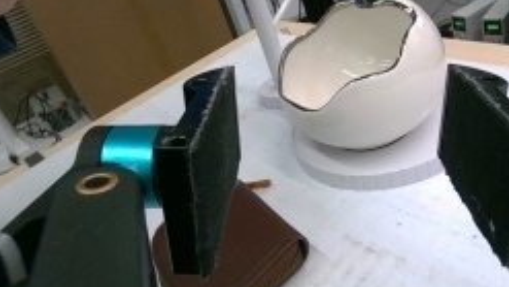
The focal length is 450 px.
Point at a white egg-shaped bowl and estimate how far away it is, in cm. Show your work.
Location: (390, 91)
Endpoints: (301, 129), (430, 19)
Size in pixels = √((430 - 301)² + (129 - 19)²) = 170 px
Physical size ≈ 12.2 cm
Depth = focal length × physical size / size in pixels = 450 × 12.2 / 170 = 32.3 cm
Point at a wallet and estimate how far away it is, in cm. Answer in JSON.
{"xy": [264, 246], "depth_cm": 28.6}
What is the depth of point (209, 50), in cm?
209.6
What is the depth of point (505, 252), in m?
0.088
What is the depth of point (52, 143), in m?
2.043
